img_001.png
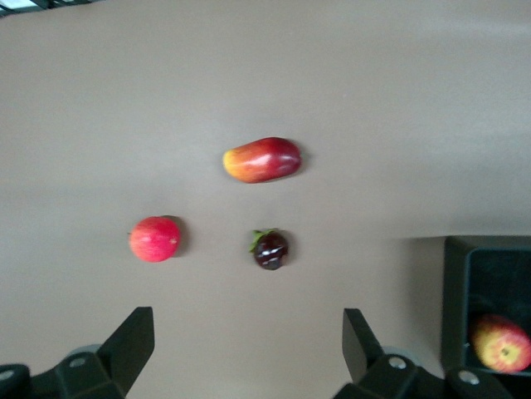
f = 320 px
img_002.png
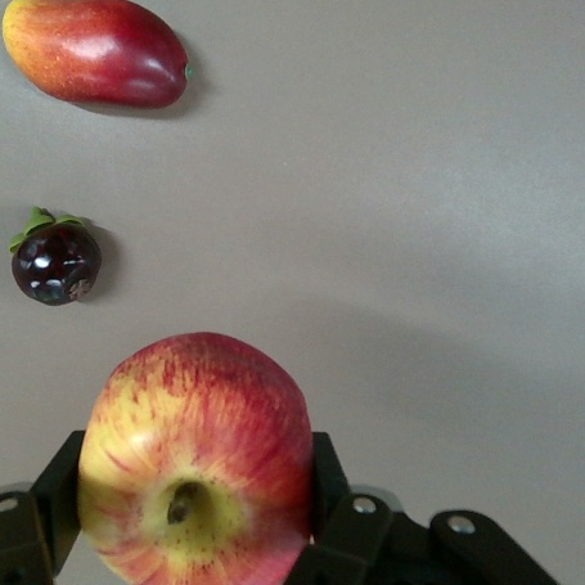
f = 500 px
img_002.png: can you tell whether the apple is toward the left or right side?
left
